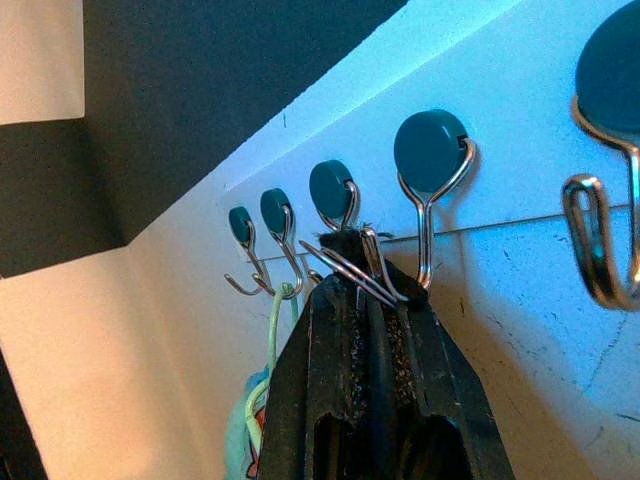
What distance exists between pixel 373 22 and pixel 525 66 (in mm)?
45

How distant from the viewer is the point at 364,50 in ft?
0.345

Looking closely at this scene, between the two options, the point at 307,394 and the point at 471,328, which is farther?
the point at 471,328

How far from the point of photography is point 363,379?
0.072 metres

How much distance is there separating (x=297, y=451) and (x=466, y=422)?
0.088ft

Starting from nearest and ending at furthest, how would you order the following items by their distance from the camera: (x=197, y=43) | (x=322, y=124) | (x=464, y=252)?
(x=464, y=252)
(x=322, y=124)
(x=197, y=43)

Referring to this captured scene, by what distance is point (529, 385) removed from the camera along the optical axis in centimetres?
8.9

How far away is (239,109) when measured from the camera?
171 millimetres

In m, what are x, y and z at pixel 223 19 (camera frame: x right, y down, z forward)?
(-0.040, -0.088, 0.164)

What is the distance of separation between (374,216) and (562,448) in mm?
67

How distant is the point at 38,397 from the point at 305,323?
2.153 feet

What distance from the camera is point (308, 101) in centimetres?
12.7

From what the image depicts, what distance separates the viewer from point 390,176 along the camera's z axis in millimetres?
101

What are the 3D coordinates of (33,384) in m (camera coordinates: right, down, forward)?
(-0.403, 0.210, 0.564)

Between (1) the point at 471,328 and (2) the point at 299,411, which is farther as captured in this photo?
(1) the point at 471,328

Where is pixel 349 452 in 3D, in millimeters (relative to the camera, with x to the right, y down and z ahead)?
(5, 36, 66)

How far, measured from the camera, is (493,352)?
0.308 ft

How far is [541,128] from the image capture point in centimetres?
7.0

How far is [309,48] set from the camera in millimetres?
124

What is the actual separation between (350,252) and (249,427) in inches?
2.68

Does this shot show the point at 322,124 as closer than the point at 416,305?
No

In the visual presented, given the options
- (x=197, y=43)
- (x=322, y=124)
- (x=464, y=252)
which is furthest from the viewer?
(x=197, y=43)
